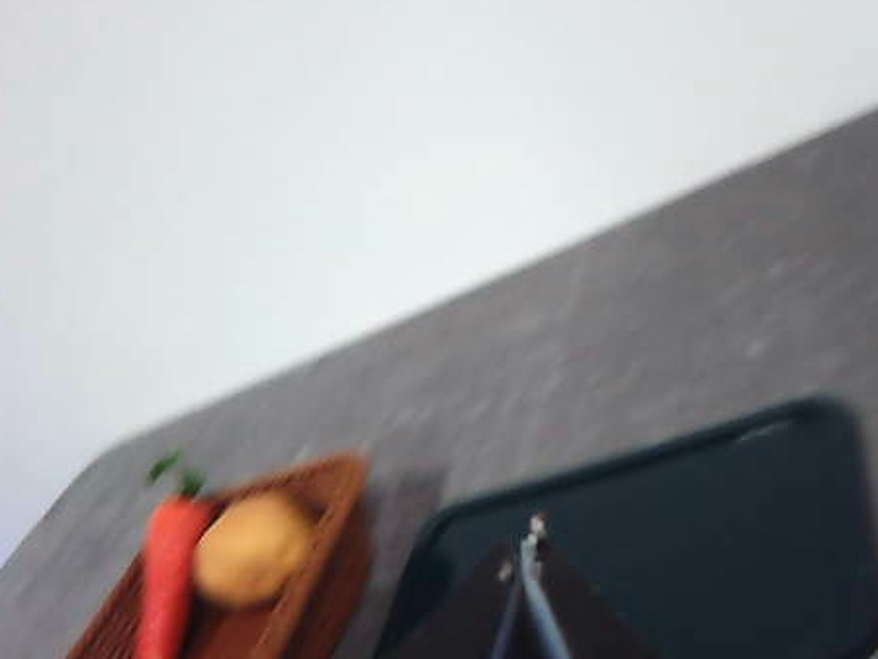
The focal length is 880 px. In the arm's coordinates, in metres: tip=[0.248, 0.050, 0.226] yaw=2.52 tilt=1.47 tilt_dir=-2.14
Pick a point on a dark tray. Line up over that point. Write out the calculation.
Dark tray: pixel (722, 540)
Where the gripper would land: below the picture
Error right in the picture ≈ 0.008 m
Error up in the picture ≈ 0.232 m
Picture right, in the arm's axes = (cos(yaw), sin(yaw)) = (cos(2.52), sin(2.52)) = (-0.813, 0.582)
Picture up, in the arm's axes = (-sin(yaw), cos(yaw)) = (-0.582, -0.813)
Move = error right · picture right + error up · picture up = 0.008 · (-0.813, 0.582) + 0.232 · (-0.582, -0.813) = (-0.142, -0.184) m
Target = tip + move = (0.248, 0.050) + (-0.142, -0.184) = (0.106, -0.134) m
Length of the move = √((-0.142)² + (-0.184)²) = 0.232 m
Lined up before moving (within 0.02 m)? 0.232 ≥ 0.02, so no
